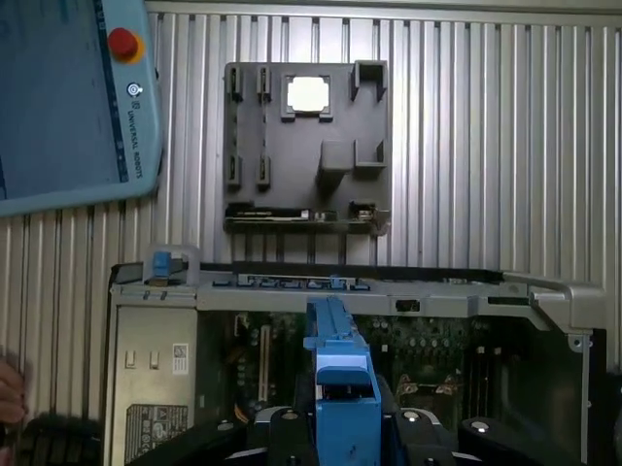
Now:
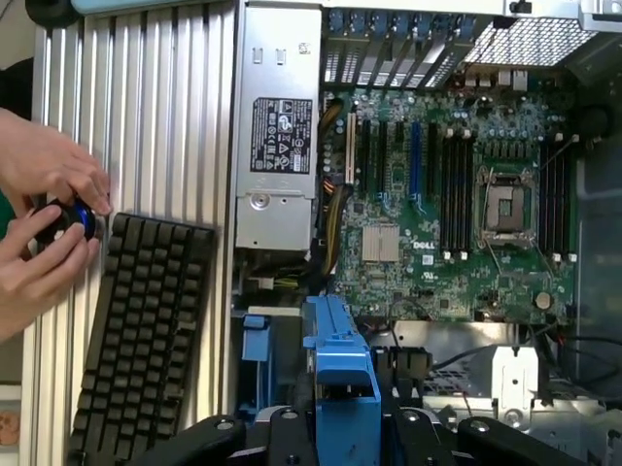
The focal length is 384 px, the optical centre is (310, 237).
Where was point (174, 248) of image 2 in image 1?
out of view
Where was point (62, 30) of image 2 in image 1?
out of view
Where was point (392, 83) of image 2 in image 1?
hidden
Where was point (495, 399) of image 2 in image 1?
out of view
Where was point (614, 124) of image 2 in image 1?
[532, 352]
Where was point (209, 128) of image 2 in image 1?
hidden
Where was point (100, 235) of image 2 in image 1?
[10, 442]
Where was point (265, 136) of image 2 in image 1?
[139, 444]
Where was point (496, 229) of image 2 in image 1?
hidden
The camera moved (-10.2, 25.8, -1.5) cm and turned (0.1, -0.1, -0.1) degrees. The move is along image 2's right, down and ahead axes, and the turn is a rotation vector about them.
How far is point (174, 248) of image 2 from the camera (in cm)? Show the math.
Same point in image 1: out of view, so can't triangulate
Depth ~ 45.7 cm
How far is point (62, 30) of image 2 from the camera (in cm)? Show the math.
Same point in image 1: out of view, so can't triangulate
Depth ~ 50.0 cm
